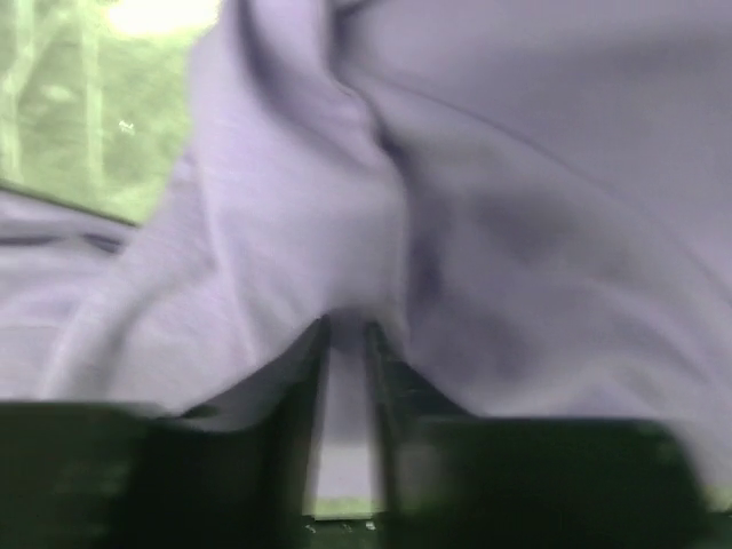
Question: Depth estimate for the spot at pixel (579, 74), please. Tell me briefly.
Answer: 5.5 inches or so.

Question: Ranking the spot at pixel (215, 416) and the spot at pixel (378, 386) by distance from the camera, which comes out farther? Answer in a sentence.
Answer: The spot at pixel (378, 386) is further.

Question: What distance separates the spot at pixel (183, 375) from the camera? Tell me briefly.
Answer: Somewhere near 6.7 inches.

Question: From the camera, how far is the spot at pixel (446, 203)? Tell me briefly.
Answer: Maybe 6.1 inches.

